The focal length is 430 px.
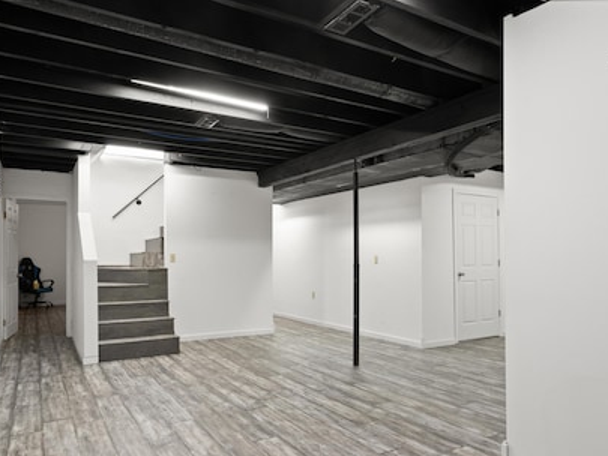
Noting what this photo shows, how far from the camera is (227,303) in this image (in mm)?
6487

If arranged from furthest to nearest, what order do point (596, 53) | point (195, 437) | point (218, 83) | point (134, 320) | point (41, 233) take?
point (41, 233), point (134, 320), point (218, 83), point (195, 437), point (596, 53)

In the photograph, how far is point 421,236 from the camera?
20.0 feet

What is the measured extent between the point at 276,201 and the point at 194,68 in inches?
246

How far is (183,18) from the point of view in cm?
249

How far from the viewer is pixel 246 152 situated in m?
5.65

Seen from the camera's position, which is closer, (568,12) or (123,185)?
(568,12)

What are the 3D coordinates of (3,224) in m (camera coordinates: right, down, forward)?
(-4.07, -0.04, 5.57)

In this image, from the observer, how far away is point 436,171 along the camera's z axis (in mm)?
6036

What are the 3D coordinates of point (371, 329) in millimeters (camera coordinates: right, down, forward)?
(1066, 1643, 6828)

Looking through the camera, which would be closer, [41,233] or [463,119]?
[463,119]

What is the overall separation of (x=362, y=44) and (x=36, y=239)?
10.2 meters

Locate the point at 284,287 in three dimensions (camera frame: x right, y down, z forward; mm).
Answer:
(-435, 1268, 8918)

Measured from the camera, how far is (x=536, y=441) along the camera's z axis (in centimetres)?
234

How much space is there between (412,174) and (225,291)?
3257mm

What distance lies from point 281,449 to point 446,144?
363cm

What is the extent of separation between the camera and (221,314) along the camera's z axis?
6.42 meters

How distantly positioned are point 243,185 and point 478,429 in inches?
190

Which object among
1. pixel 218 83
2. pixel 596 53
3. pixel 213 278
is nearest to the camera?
pixel 596 53

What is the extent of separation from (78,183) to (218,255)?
2.16m

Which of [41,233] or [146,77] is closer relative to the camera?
[146,77]

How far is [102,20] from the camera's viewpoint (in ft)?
7.94

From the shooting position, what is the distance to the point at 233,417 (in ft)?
10.5
